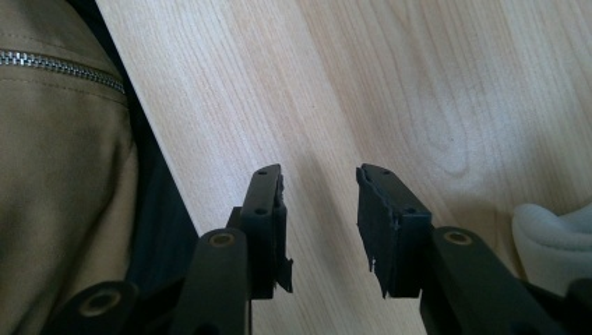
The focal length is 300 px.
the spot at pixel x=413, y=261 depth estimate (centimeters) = 7.1
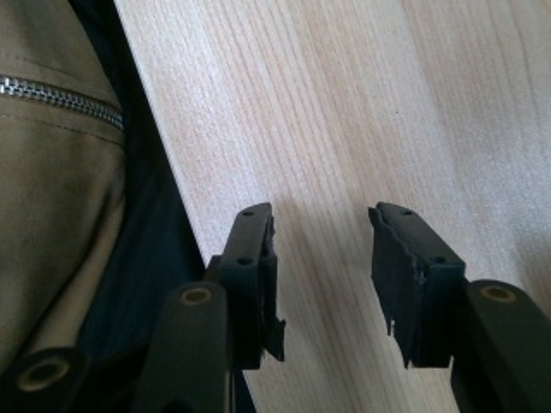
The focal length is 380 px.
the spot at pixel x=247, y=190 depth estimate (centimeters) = 12.0
